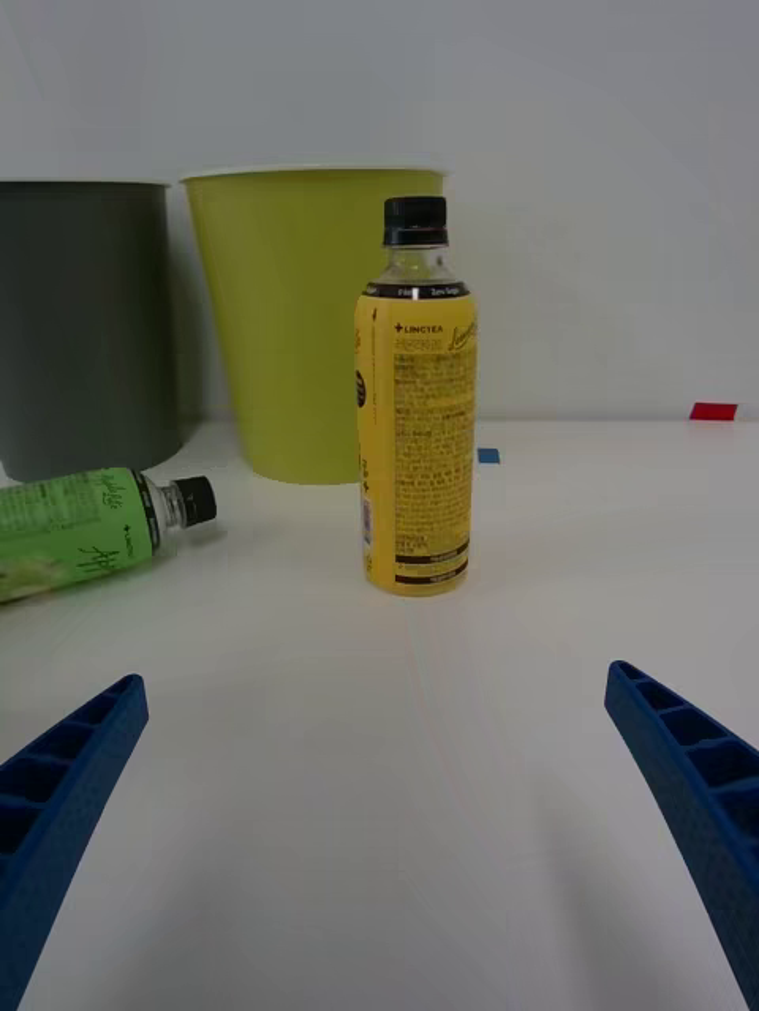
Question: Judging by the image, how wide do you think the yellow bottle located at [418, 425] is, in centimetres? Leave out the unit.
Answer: 6.1

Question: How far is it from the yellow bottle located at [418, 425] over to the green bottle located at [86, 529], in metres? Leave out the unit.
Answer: 0.197

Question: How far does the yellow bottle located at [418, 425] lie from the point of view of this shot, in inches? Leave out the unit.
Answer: 12.2

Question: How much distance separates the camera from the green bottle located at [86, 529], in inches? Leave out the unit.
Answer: 13.8

